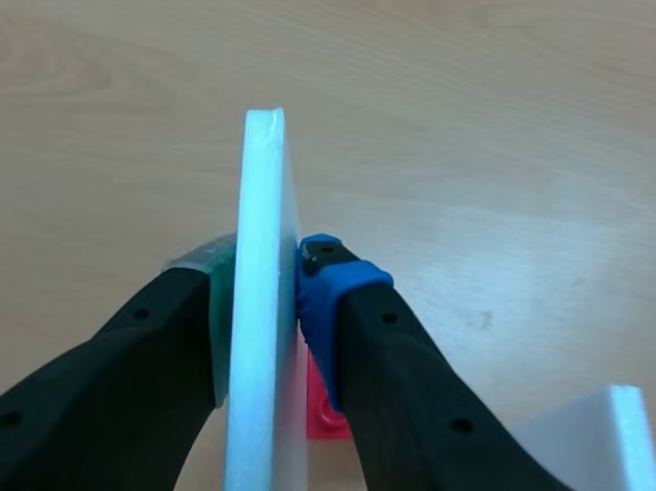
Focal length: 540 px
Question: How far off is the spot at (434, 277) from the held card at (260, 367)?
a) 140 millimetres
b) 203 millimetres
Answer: a

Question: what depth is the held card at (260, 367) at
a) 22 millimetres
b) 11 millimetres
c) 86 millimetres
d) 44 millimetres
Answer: c

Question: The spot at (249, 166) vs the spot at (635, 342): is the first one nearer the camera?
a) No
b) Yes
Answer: b

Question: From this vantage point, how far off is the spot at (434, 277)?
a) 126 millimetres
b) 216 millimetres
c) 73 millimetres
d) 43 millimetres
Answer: b

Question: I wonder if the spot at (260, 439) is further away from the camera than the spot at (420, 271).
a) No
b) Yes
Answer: a

